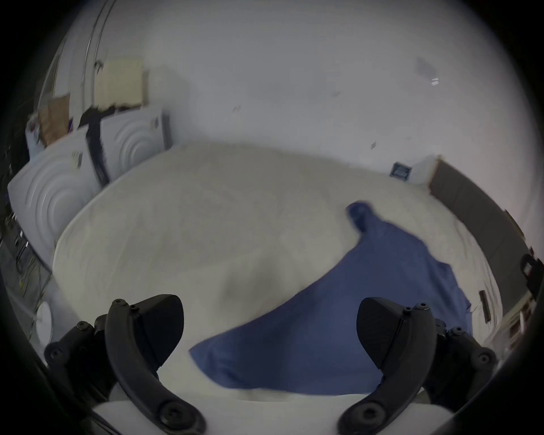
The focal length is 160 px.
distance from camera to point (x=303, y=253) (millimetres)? approx. 344mm
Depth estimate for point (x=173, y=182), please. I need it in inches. approx. 20.4in
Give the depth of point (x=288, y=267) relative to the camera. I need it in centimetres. approx. 31.3cm
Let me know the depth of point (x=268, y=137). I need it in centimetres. approx. 102.5cm
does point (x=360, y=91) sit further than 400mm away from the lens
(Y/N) Y
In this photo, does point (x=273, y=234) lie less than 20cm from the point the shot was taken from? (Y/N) N
